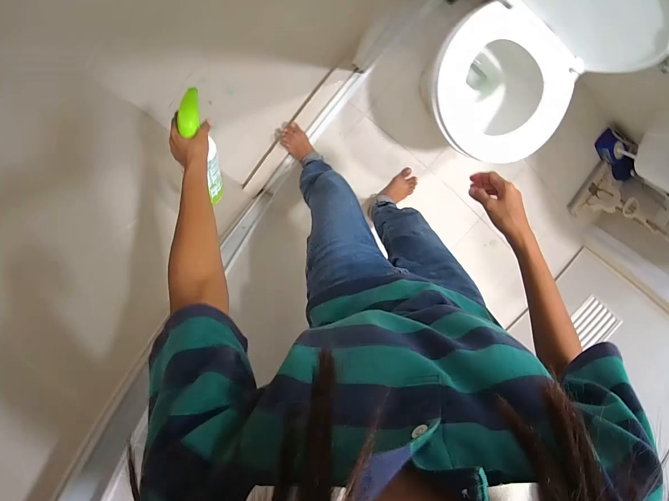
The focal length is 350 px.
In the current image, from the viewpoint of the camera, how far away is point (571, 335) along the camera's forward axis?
349 millimetres

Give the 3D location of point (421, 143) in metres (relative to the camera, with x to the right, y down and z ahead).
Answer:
(0.302, -0.369, 1.137)

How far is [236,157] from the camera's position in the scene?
116.8cm

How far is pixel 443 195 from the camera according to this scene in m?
1.184

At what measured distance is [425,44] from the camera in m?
0.962

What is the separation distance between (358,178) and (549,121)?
67.0 cm

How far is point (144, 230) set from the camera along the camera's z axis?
0.648 metres

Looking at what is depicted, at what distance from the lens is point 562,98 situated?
0.690 m

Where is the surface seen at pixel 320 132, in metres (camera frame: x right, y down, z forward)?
(-0.046, -0.399, 1.133)

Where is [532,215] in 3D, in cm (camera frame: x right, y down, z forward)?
(79.7, -13.1, 122.6)

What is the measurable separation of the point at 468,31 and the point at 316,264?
2.050ft

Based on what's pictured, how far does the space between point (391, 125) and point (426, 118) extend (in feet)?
0.417

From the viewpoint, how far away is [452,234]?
123.0 cm

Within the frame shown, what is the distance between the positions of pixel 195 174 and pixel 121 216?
0.304 m

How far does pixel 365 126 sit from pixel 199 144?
2.480 ft

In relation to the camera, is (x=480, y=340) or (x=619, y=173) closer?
(x=480, y=340)

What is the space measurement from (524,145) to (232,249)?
0.766 metres

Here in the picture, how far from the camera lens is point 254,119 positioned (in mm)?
1104

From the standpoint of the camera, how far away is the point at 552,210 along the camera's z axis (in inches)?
46.93
